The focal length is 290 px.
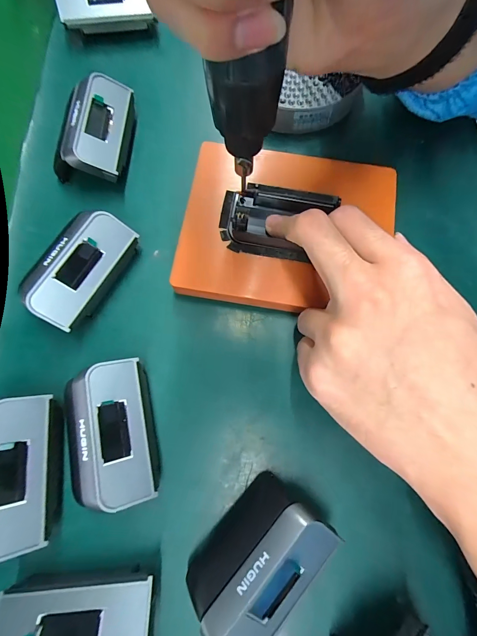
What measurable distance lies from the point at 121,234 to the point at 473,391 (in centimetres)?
20.0

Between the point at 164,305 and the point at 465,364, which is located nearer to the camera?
the point at 465,364

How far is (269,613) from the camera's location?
140 mm

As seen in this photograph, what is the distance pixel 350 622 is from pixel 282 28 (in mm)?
267

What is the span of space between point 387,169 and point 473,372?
15.1 cm

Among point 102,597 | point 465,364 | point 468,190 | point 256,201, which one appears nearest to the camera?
point 465,364

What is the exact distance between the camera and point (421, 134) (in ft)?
0.761

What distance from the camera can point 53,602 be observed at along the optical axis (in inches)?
5.52

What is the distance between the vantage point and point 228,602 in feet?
0.440

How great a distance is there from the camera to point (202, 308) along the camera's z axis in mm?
203

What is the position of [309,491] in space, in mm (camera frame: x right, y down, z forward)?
(42, 104, 174)

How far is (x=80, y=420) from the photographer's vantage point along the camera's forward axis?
154mm

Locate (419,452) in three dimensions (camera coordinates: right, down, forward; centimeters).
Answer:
(7.5, 5.6, 12.1)

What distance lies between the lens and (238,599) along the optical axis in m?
0.134

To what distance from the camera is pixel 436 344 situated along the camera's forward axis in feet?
0.397

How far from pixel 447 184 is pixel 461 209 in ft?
0.081

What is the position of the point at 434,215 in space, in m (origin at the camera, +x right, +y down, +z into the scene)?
(0.145, -0.076, 0.216)

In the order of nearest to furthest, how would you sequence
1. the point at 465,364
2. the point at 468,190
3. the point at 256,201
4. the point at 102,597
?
the point at 465,364
the point at 102,597
the point at 256,201
the point at 468,190

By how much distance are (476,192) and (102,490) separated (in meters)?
0.317

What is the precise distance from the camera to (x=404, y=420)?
12.3 centimetres

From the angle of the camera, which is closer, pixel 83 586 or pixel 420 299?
pixel 420 299

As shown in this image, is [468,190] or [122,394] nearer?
[122,394]

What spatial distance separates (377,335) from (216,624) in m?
0.147
